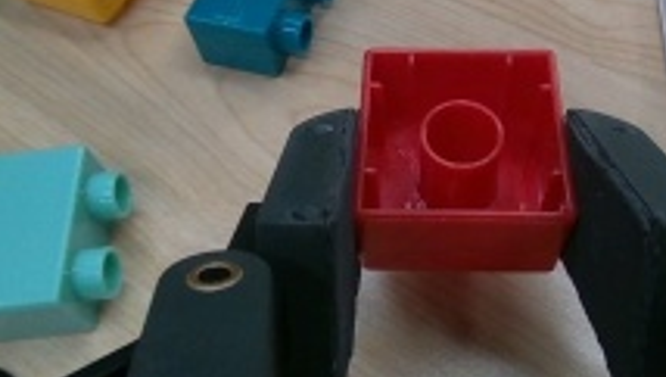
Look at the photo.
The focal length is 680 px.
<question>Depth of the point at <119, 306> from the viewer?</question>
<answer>134 millimetres.</answer>
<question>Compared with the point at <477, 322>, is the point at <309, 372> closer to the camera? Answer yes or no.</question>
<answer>Yes.</answer>
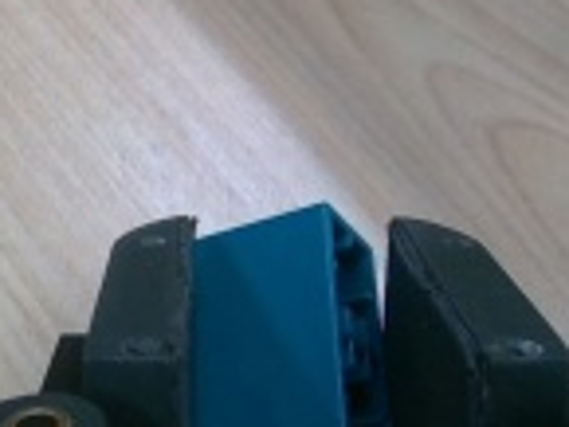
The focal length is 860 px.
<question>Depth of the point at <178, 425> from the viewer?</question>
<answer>71 millimetres.</answer>
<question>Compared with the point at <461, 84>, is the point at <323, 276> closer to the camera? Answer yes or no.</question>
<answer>Yes.</answer>
